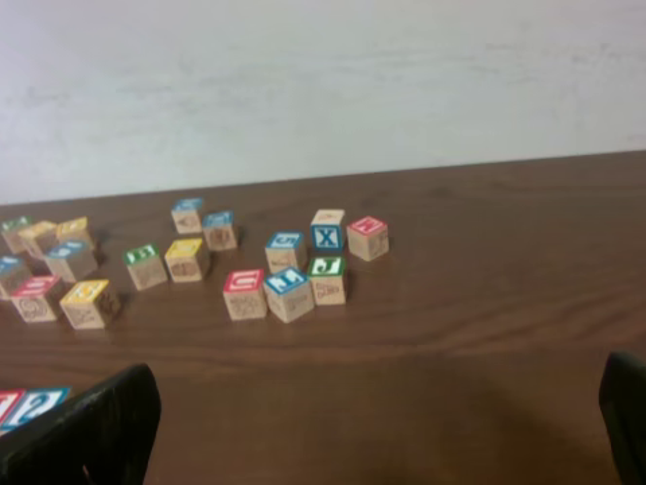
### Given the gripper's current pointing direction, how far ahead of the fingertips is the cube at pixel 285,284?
around 239 mm

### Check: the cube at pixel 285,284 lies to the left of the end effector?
yes

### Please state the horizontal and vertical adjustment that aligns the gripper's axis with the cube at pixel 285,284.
71 mm to the left / 111 mm down

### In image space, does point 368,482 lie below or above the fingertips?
below

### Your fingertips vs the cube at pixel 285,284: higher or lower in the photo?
lower

